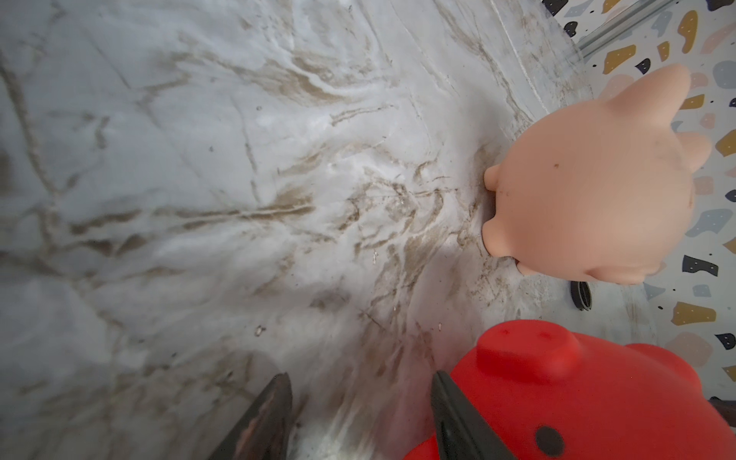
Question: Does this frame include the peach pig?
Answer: yes

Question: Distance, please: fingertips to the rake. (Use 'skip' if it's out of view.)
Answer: skip

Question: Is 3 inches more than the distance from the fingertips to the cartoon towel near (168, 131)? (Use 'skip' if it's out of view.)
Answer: skip

